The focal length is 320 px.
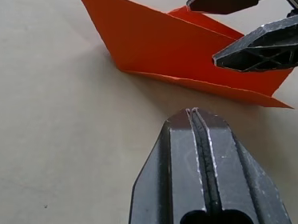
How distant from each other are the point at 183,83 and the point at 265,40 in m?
0.063

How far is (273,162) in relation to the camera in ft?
0.676

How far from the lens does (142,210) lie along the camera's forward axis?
6.2 cm

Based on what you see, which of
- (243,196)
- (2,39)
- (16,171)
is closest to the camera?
(243,196)

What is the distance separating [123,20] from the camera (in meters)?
0.177

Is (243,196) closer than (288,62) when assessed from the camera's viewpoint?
Yes

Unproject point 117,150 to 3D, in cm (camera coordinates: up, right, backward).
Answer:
(-2.0, -1.7, -16.7)

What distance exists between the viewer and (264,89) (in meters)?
0.218

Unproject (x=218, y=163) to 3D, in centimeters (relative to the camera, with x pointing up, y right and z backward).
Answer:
(-1.1, 1.5, -6.7)

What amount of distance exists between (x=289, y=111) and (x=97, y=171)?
0.166 metres

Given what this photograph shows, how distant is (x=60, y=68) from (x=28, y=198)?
0.075 m

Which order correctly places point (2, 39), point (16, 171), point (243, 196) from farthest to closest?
1. point (2, 39)
2. point (16, 171)
3. point (243, 196)

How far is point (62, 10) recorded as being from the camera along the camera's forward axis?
8.09 inches

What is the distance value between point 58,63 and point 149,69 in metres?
0.054

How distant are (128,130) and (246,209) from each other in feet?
0.393

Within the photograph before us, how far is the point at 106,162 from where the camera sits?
0.527ft

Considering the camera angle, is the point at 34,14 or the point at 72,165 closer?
the point at 72,165

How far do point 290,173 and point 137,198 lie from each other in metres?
0.173

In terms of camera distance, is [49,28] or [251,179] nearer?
[251,179]

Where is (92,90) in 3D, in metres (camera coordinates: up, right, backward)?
(0.012, -0.032, -0.181)

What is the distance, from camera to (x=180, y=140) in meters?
0.074

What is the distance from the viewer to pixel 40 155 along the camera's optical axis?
0.150 m

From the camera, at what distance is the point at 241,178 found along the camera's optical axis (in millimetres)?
65
